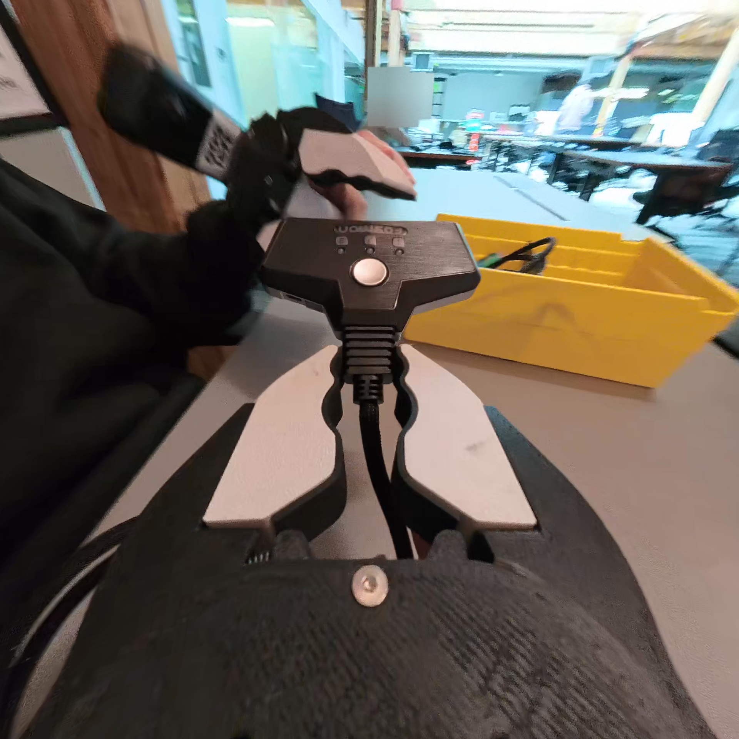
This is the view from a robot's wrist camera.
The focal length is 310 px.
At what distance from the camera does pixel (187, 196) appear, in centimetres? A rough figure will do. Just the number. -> 72
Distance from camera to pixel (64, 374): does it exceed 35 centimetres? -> no
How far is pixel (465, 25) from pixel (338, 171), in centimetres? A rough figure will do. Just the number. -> 683
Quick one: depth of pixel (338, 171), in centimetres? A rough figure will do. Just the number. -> 20
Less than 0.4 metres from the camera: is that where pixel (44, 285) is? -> yes
